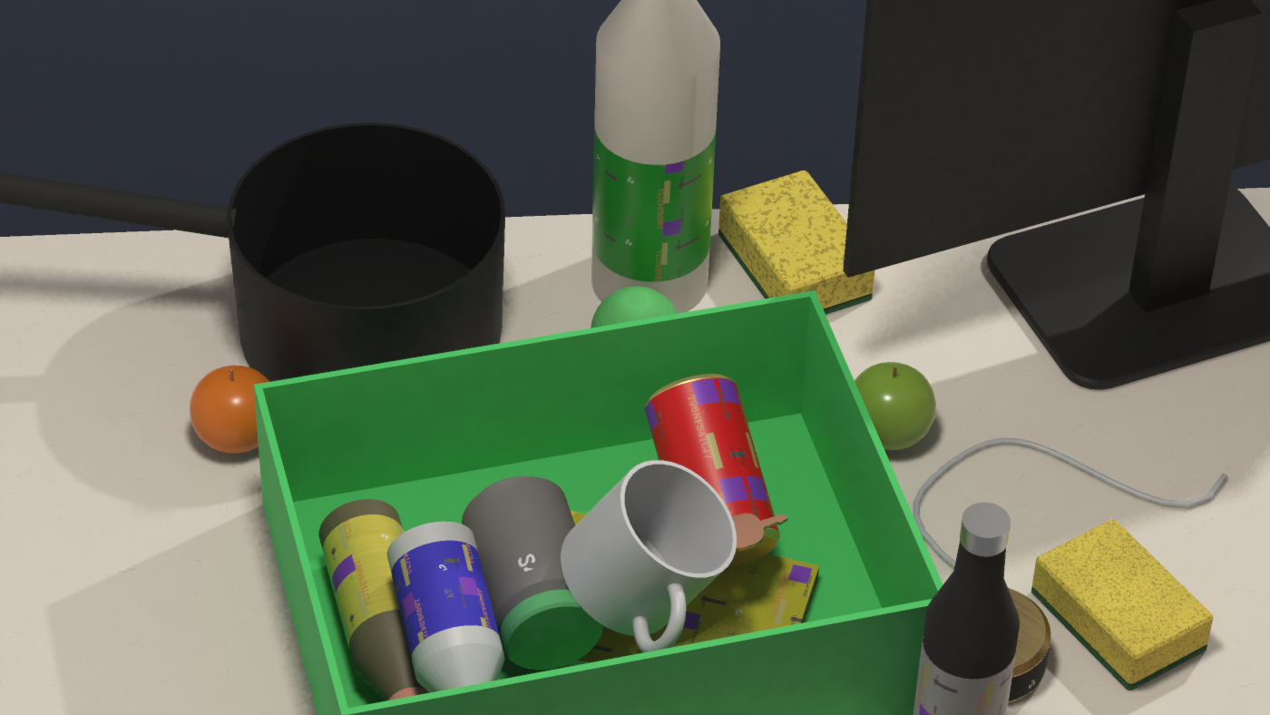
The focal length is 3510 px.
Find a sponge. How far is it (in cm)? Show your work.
Pixel: (1121, 604)
Endpoints: (1063, 544), (1180, 663)
Apparent size = √((1180 − 1063)² + (663 − 544)²) = 167 px
True size ≈ 11.4 cm
Distance = focal length × true size ÷ apparent size = 3510 × 11.4 ÷ 167 = 239.6 cm
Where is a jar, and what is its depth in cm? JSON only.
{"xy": [530, 572], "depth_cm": 231.6}
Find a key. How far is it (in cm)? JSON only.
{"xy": [753, 529], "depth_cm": 235.4}
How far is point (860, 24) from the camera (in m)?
2.94
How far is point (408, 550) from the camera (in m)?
2.30
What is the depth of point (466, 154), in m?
2.57
